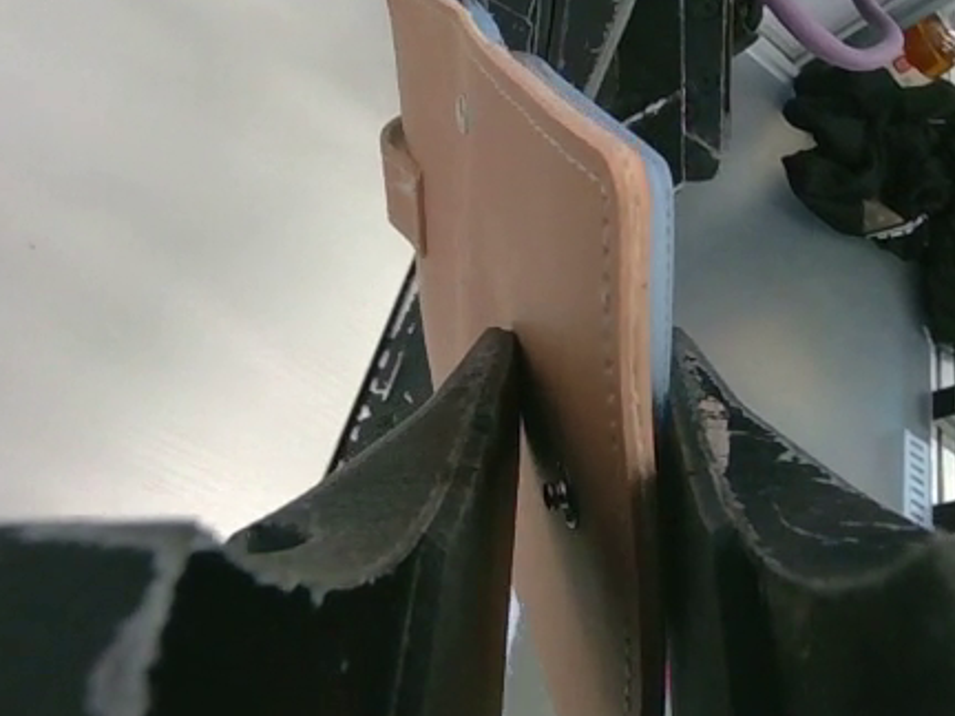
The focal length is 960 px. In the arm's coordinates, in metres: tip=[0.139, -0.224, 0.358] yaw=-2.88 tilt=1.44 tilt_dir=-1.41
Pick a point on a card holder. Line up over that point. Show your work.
Card holder: pixel (531, 217)
Spot straight below the gripper: (71, 607)
Offset right in the image ≈ -0.022 m, after correcting for the viewing angle (in raw pixels, the point is right of the landing spot)
Offset up in the image ≈ 0.005 m
Image right, in the arm's axes = (cos(yaw), sin(yaw)) = (cos(-2.88), sin(-2.88)) = (-0.966, -0.259)
Image up, in the arm's axes = (-sin(yaw), cos(yaw)) = (0.259, -0.966)
Move = offset right × image right + offset up × image up = -0.022 × (-0.966, -0.259) + 0.005 × (0.259, -0.966) = (0.023, 0.001) m
Goal = tip + move = (0.139, -0.224) + (0.023, 0.001) = (0.162, -0.223) m
Length of the move = √(0.023² + 0.001²) = 0.023 m
Lined up before the move (within 0.02 m)? 0.023 ≥ 0.02, so no
